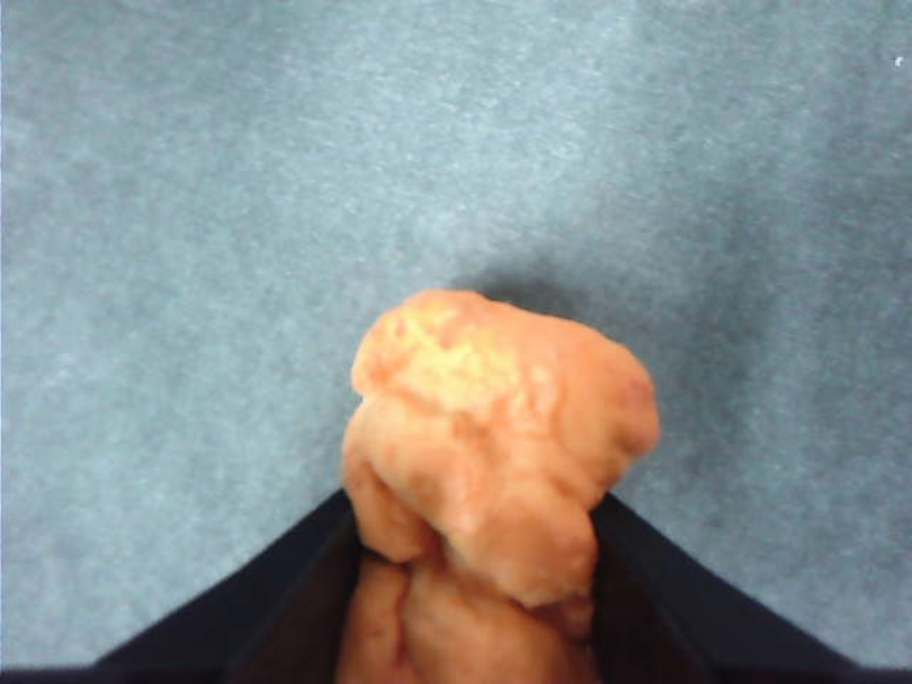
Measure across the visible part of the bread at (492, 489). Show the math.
Actual size ≈ 4.0 cm
Edges: (344, 485), (604, 493)
Size in pixels = sqrt((604 - 344)^2 + (493 - 485)^2) = 260 px
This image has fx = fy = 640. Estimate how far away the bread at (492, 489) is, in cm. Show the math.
Distance = focal length * actual size / size in pixels = 640 * 4.0 / 260 = 9.8 cm
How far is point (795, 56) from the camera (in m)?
0.138
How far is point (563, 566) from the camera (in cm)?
8.7
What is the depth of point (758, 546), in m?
0.130
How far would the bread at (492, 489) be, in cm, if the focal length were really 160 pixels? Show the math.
Distance = focal length * actual size / size in pixels = 160 * 4.0 / 260 = 2.5 cm
